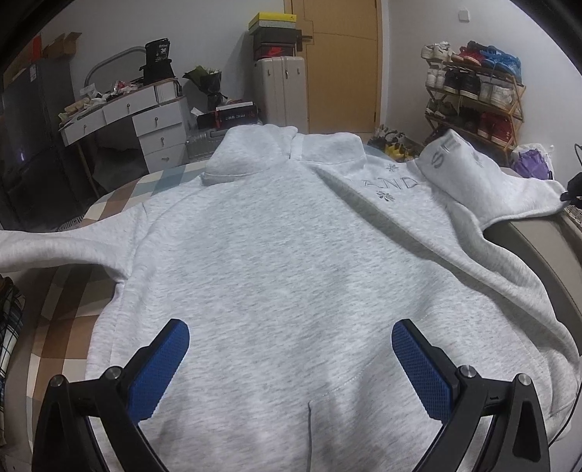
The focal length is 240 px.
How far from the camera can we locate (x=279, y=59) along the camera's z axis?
3.747ft

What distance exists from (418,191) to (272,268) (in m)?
0.287

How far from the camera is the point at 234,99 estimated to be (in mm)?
1615

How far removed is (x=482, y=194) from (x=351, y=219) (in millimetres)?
205

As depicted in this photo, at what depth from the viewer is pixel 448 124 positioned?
3.515 feet

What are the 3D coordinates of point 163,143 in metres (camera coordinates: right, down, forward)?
(-0.816, -0.611, 1.302)

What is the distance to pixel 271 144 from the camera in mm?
429

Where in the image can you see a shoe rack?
[490, 107]

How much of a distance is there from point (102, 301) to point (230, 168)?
30.0cm

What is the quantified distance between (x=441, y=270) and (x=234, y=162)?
365mm

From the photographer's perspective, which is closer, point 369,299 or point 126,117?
point 369,299

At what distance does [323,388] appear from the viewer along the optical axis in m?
0.151

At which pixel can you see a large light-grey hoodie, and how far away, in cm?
(290, 261), 26.3 cm

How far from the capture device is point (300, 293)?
0.228 meters

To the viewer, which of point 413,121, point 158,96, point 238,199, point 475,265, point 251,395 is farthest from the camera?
point 413,121

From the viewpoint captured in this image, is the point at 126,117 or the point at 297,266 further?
the point at 126,117

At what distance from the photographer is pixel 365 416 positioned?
4.60 inches

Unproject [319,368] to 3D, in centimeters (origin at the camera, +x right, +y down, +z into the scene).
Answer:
(2.3, 10.4, 16.6)

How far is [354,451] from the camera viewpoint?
0.098 meters
